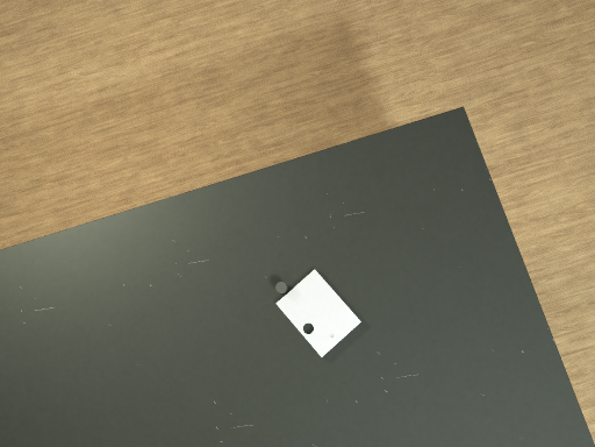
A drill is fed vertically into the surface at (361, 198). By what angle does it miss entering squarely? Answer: 0 degrees
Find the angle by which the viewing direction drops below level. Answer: 79 degrees
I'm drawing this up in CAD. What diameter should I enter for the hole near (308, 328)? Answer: 2.3 centimeters
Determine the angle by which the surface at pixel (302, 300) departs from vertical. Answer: 90 degrees
